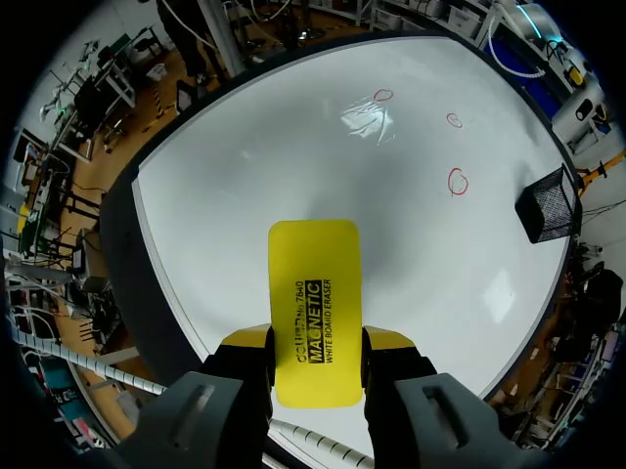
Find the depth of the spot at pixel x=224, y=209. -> Its depth is about 206 mm.
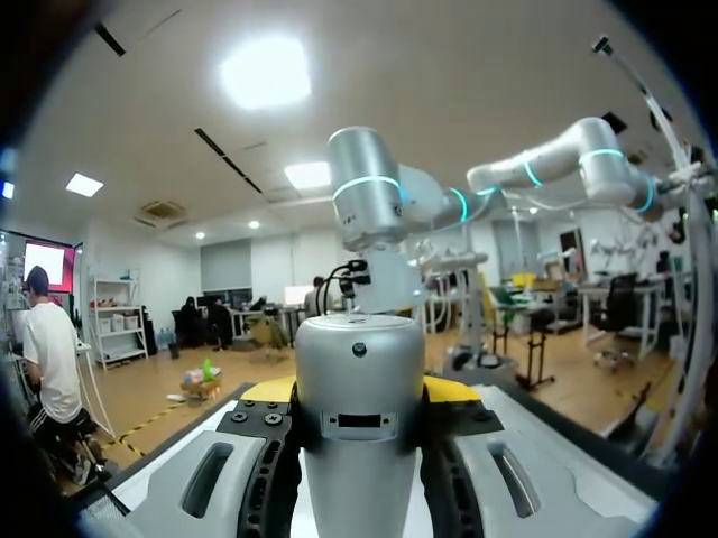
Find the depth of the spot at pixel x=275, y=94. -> Its depth is about 1380 mm.
